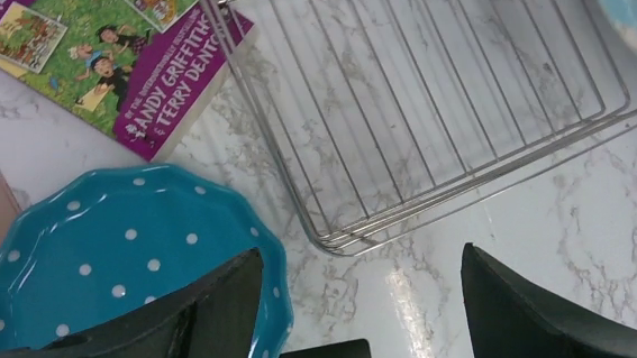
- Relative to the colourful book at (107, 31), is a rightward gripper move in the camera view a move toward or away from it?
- Away from
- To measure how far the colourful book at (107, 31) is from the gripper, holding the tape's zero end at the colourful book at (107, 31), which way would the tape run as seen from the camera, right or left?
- Right
